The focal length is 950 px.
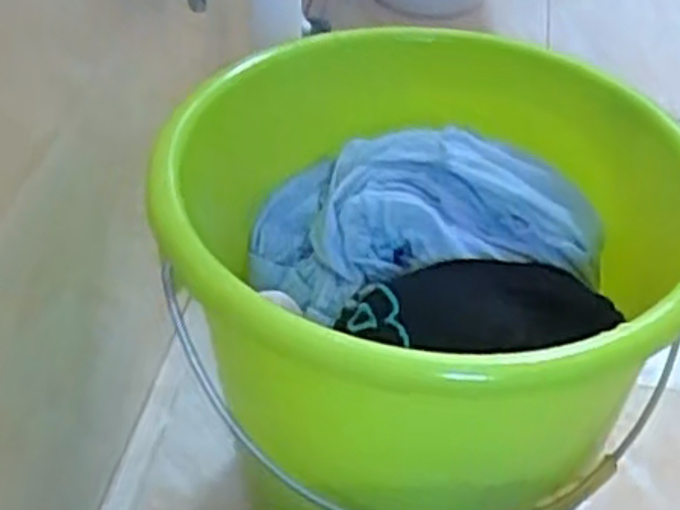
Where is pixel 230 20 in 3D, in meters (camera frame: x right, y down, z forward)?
(-0.090, -0.196, 0.795)

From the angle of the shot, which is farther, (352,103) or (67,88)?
(352,103)

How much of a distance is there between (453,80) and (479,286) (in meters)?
0.148

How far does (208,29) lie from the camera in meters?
0.762

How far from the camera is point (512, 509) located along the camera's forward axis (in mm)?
534

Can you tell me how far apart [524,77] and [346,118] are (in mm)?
130

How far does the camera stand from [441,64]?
61.6 cm

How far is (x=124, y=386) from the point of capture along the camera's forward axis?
717mm

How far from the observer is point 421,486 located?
521mm

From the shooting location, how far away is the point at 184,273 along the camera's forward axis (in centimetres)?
47.0

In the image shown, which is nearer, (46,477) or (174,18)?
(46,477)

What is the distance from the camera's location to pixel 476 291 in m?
0.544

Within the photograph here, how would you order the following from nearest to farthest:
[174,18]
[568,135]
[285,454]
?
[285,454] → [568,135] → [174,18]

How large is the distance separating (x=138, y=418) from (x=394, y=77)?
13.23 inches

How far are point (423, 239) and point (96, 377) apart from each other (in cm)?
24.8

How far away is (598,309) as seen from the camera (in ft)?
1.818

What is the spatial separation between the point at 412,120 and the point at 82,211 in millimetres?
225

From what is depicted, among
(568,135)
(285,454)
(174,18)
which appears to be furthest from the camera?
(174,18)

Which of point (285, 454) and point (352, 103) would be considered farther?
point (352, 103)

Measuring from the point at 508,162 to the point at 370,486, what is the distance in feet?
0.733

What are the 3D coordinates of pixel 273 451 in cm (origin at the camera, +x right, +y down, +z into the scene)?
(-3.6, 10.8, 52.9)

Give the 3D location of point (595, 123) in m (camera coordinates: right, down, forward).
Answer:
(0.159, -0.082, 0.577)

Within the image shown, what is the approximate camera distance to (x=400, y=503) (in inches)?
21.07
